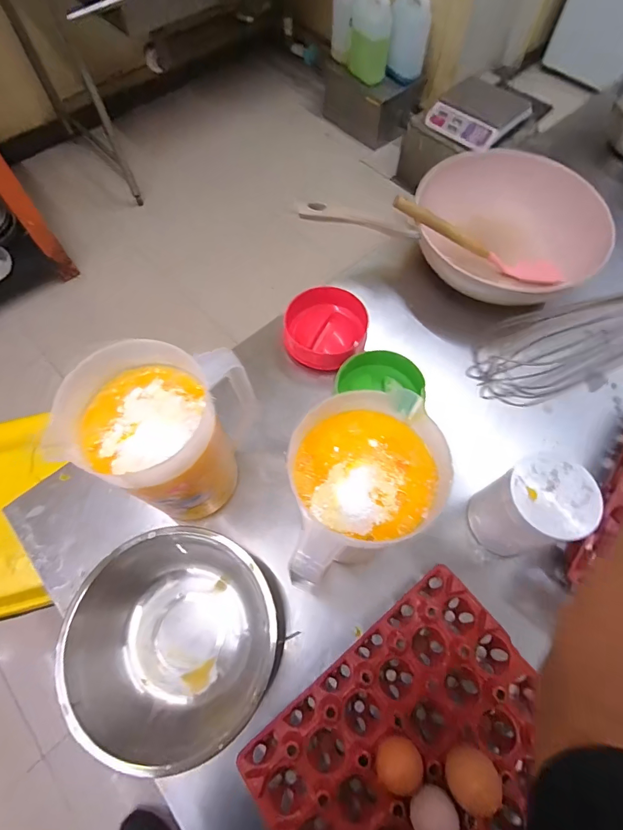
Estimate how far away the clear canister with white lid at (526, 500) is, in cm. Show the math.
Endpoints: (466, 508), (603, 508)
Physical span ~ 15.6 cm
Span in the image = 603 - 466 = 137 px
Focal length ~ 410 px
Depth = focal length * physical span / span in the image = 410 * 15.6 / 137 = 46.7 cm
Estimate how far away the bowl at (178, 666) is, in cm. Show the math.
Endpoints: (161, 527), (161, 778)
Physical span ~ 27.1 cm
Span in the image = 778 - 527 = 251 px
Depth = focal length * physical span / span in the image = 410 * 27.1 / 251 = 44.3 cm
